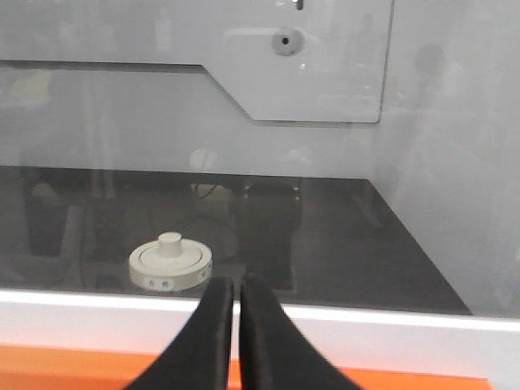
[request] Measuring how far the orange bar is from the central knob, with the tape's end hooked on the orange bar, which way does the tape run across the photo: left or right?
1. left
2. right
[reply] 2.
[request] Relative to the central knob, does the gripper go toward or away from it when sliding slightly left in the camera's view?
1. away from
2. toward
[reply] 2.
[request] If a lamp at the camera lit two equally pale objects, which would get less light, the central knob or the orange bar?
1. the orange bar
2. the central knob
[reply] 2.
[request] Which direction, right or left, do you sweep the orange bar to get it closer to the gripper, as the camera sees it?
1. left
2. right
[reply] 2.
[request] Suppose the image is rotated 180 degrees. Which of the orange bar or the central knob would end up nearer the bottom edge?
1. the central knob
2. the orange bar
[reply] 1.
